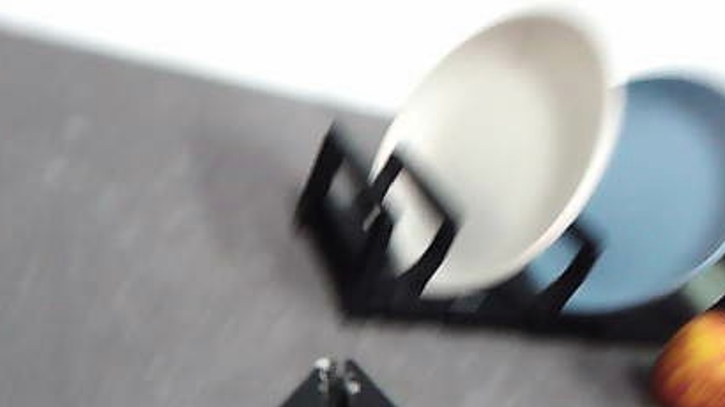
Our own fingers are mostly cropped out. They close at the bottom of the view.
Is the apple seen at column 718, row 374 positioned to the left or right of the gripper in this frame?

Right.

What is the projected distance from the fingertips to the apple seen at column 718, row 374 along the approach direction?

325 mm forward.

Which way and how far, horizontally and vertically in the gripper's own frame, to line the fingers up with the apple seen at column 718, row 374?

239 mm right and 192 mm down.

